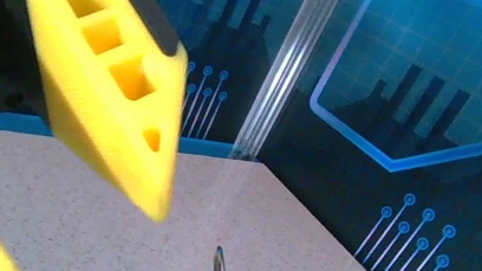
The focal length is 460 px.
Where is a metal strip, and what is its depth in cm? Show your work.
Position in the image: (308, 15)
Endpoints: (300, 7), (327, 21)
Size in the image = √((327 - 300)² + (21 - 7)²) = 30 px
Physical size ≈ 5.4 cm
Distance = focal length × physical size / size in the image = 460 × 5.4 / 30 = 82.8 cm
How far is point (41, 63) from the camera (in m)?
0.12
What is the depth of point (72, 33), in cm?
10.4
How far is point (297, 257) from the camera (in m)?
0.66
